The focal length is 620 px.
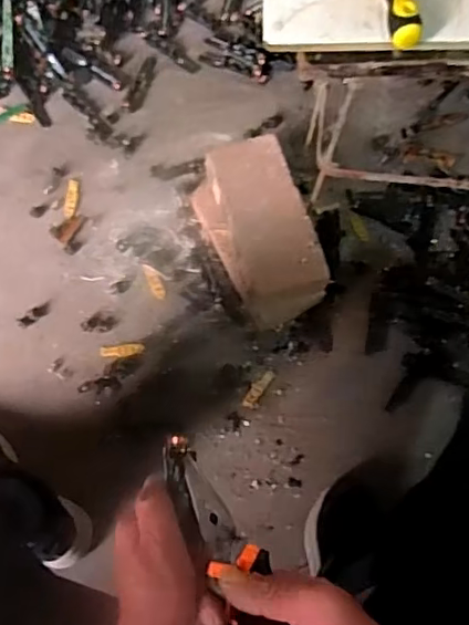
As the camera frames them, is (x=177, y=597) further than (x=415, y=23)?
No

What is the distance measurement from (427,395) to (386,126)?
15.55 inches

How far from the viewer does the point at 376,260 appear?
0.884 m

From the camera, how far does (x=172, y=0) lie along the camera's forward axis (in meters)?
0.977

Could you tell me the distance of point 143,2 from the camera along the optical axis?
96.9cm

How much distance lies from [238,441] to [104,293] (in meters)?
0.277

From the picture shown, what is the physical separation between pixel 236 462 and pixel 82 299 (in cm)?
30.9

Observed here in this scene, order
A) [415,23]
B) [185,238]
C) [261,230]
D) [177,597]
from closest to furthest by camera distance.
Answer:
[177,597] → [415,23] → [261,230] → [185,238]

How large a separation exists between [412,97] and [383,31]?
50.9 centimetres

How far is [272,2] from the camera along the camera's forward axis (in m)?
0.480

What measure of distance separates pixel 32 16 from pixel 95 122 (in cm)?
17.1

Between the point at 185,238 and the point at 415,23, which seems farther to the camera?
the point at 185,238

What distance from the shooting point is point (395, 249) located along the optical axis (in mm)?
882

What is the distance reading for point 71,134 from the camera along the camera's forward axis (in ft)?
3.026

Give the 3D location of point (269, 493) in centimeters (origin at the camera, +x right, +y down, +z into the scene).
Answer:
(4.4, 23.3, 77.8)

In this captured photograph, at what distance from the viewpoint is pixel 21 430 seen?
789mm

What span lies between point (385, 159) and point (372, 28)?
469 millimetres

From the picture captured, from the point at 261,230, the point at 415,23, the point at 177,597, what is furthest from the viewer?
the point at 261,230

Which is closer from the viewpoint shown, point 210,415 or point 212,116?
point 210,415

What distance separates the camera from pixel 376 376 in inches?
33.08

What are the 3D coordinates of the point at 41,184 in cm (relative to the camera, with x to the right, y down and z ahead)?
(-27.9, -18.3, 89.8)

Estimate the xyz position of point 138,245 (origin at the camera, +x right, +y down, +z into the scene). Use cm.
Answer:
(-13.6, -9.3, 88.1)

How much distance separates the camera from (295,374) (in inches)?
33.00
